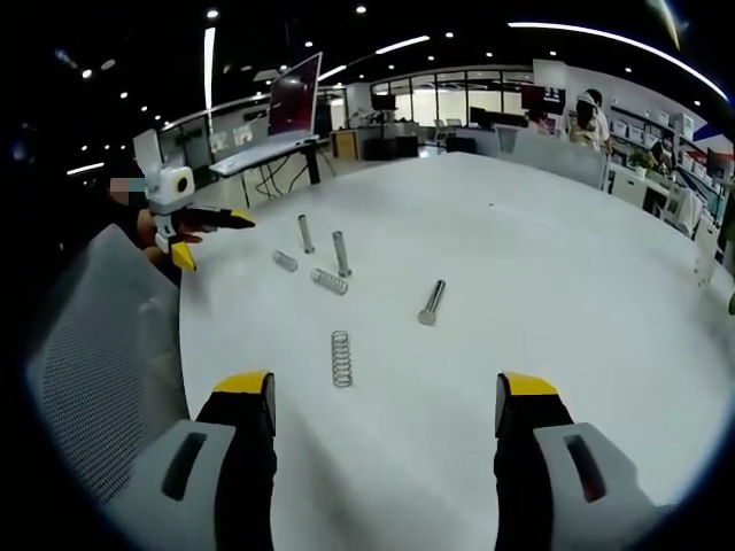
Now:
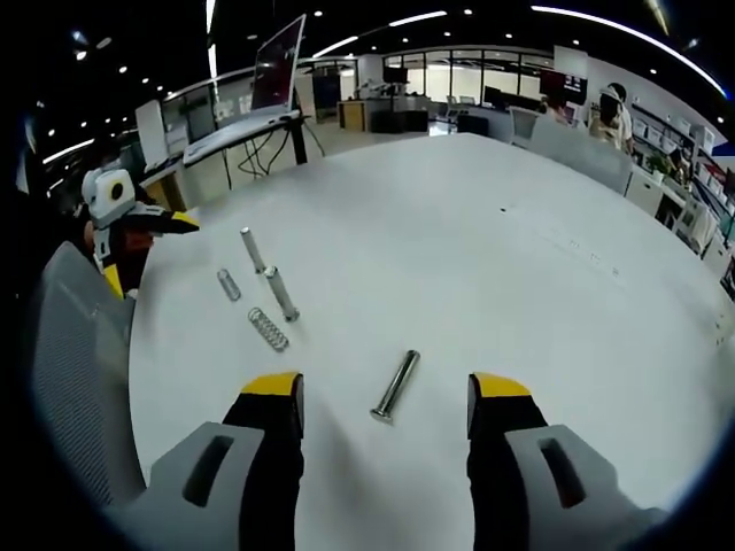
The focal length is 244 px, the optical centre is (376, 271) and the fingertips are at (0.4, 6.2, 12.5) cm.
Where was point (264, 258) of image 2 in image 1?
[312, 242]
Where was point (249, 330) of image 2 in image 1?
[311, 286]
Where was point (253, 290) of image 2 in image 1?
[308, 262]
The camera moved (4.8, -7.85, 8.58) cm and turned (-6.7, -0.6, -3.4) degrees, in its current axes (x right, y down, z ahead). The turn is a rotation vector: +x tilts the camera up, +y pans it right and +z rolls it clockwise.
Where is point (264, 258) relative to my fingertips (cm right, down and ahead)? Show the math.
In image 1: (312, 242)
Lens distortion: too large to triangulate
Depth by eye ~ 29.3 cm
Right of the camera ~ -14.5 cm
Down from the camera ~ -1.7 cm
Offset = (right, down, depth) - fingertips = (-14.5, -1.7, 29.3) - (0.4, 6.2, 12.5) = (-14.9, -7.9, 16.8) cm
Would closing now pinch that exact spot? no
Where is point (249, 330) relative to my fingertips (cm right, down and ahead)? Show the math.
In image 1: (311, 286)
Lens distortion: too large to triangulate
Depth by eye ~ 20.9 cm
Right of the camera ~ -12.3 cm
Down from the camera ~ 5.7 cm
Offset = (right, down, depth) - fingertips = (-12.3, 5.7, 20.9) - (0.4, 6.2, 12.5) = (-12.7, -0.5, 8.4) cm
Would closing now pinch that exact spot? no
